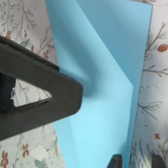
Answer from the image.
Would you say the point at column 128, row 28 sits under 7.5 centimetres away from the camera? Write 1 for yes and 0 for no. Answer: 0
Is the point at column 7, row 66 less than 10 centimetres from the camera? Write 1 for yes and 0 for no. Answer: 1
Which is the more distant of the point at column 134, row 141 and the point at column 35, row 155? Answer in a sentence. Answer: Between the point at column 134, row 141 and the point at column 35, row 155, the one lying at greater depth is the point at column 35, row 155.
